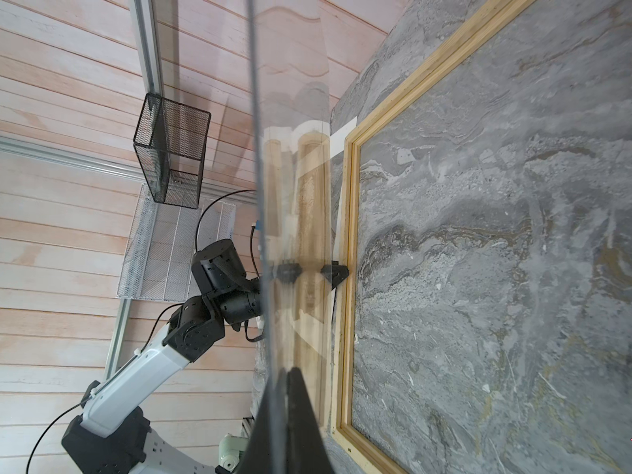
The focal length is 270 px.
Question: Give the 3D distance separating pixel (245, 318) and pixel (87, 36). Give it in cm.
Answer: around 56.5 cm

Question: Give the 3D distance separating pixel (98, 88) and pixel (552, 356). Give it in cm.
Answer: around 84.1 cm

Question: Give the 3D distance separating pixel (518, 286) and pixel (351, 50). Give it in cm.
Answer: around 42.5 cm

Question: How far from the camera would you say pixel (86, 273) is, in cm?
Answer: around 75.6 cm

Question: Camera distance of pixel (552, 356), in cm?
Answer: around 20.1 cm

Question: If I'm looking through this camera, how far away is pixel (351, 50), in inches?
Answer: around 18.2 in

